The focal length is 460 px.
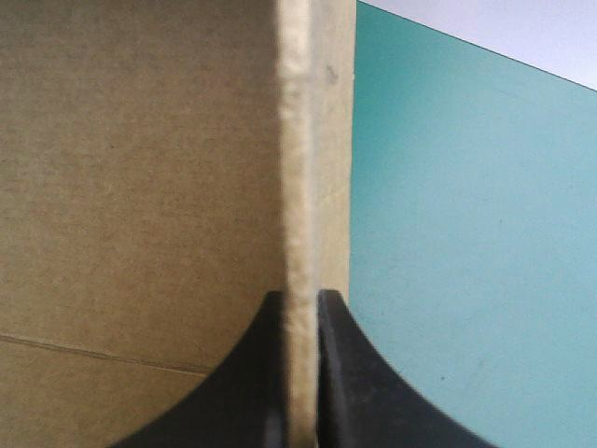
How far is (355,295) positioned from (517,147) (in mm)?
254

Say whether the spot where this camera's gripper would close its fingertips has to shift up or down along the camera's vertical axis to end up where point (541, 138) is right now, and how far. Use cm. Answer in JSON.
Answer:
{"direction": "up", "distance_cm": 10.5}

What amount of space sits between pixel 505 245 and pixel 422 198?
0.312 feet

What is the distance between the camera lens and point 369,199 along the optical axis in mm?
509

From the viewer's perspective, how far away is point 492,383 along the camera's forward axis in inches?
16.26

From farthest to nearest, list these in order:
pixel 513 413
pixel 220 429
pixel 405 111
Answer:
pixel 405 111 → pixel 513 413 → pixel 220 429

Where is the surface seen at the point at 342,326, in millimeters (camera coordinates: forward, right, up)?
(98, 10, -26)

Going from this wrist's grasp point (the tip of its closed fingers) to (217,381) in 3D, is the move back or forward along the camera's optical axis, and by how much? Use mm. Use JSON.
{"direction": "back", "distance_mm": 45}

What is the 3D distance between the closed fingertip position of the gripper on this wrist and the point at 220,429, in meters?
0.06

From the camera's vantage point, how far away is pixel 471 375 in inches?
16.42

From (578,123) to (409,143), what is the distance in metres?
0.19

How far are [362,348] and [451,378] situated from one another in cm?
37.4

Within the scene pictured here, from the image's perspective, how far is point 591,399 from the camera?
401 mm

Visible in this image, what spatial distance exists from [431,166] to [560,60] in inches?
9.08

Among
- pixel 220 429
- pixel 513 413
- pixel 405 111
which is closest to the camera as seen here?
pixel 220 429

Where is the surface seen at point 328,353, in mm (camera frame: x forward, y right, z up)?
(88, 6, -29)

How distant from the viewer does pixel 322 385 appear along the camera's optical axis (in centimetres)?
8.7

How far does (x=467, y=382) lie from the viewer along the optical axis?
41.5 centimetres

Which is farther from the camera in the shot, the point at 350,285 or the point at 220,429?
the point at 350,285

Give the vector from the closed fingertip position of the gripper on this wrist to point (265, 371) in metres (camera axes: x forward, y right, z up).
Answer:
(-0.041, -0.007, 0.003)

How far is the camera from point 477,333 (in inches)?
17.07

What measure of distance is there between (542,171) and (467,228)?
0.11 metres

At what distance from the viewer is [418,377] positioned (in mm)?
420

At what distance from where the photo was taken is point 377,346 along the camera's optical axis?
17.13 inches

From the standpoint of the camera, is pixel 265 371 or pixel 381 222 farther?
pixel 381 222

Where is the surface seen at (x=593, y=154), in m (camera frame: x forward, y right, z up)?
(0.513, 0.327, 0.053)

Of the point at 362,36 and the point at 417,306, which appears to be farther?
the point at 362,36
